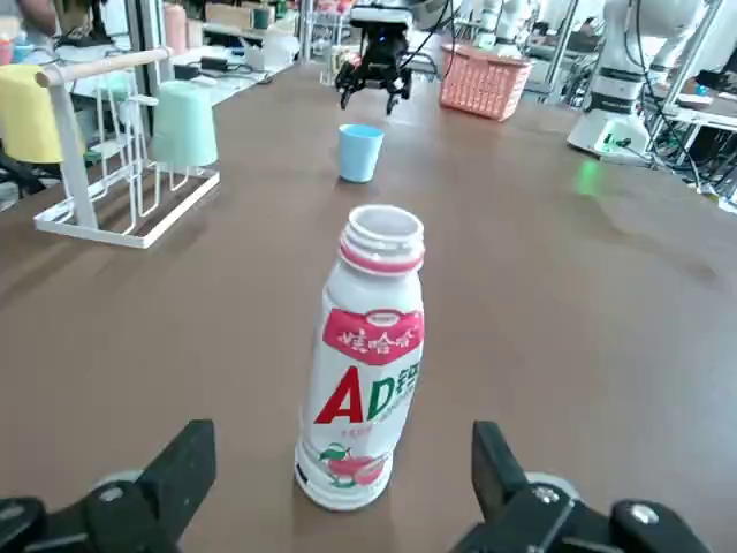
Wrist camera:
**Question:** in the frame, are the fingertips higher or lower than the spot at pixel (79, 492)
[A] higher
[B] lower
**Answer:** A

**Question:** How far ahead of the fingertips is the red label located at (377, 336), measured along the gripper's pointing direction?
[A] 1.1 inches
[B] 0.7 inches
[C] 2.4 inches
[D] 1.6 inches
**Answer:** C

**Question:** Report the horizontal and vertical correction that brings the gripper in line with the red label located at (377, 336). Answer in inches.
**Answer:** right 0.4 inches / up 0.7 inches

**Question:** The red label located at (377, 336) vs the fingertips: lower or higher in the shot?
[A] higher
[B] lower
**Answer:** A

